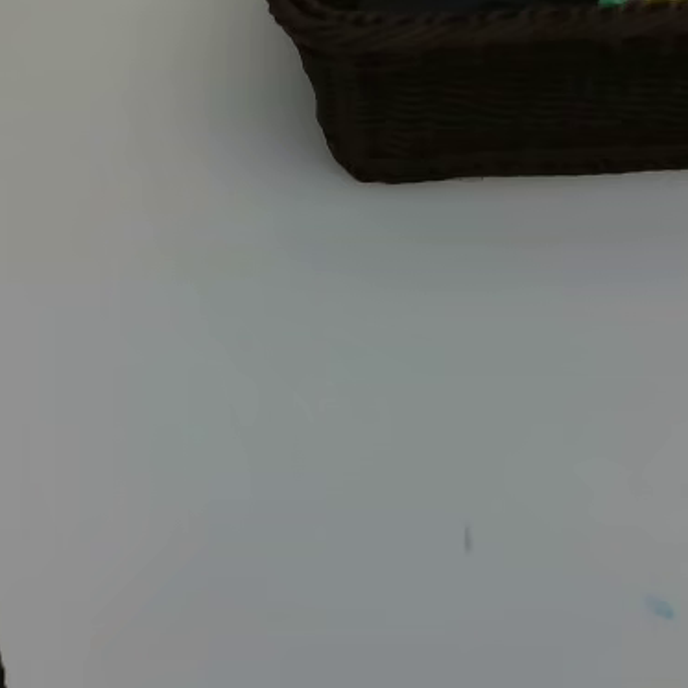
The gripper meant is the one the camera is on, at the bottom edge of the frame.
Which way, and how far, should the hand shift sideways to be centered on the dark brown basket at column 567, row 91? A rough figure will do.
10 cm right.

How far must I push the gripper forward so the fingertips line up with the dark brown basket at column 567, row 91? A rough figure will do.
Approximately 40 cm.

